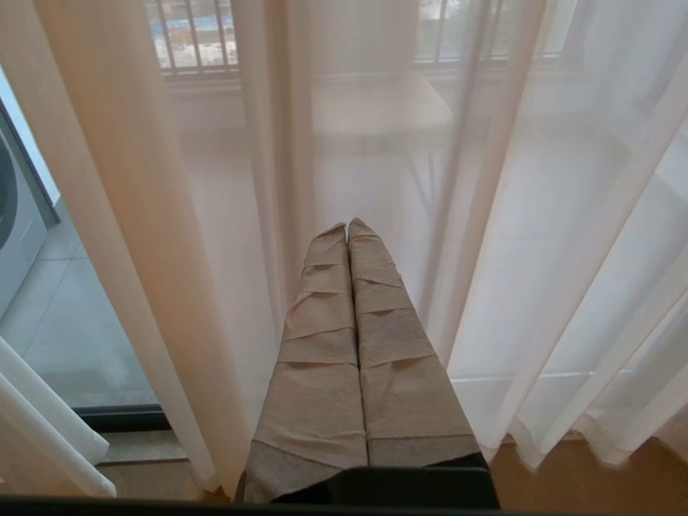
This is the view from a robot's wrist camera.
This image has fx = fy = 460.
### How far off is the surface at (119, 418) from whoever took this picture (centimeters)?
About 119.5 cm.

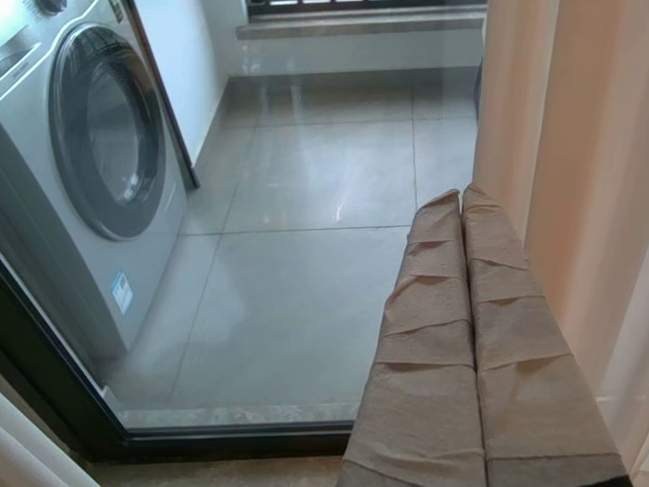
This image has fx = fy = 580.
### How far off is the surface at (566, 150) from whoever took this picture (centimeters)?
About 45.9 cm.

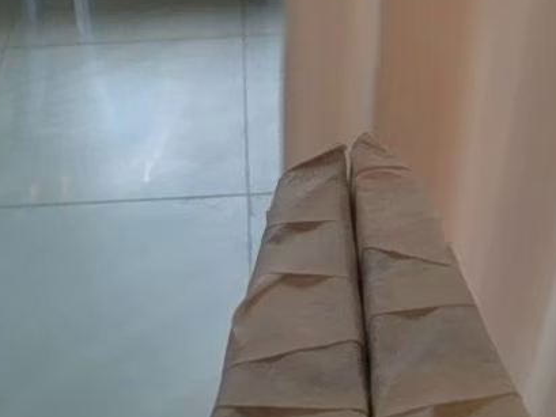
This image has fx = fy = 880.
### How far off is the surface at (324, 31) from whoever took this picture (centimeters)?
About 47.9 cm.

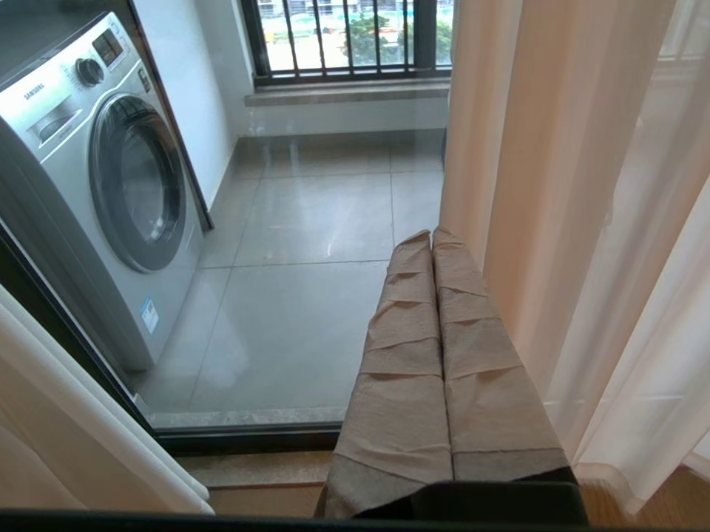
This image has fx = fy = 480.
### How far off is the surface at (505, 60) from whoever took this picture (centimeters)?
About 37.9 cm.

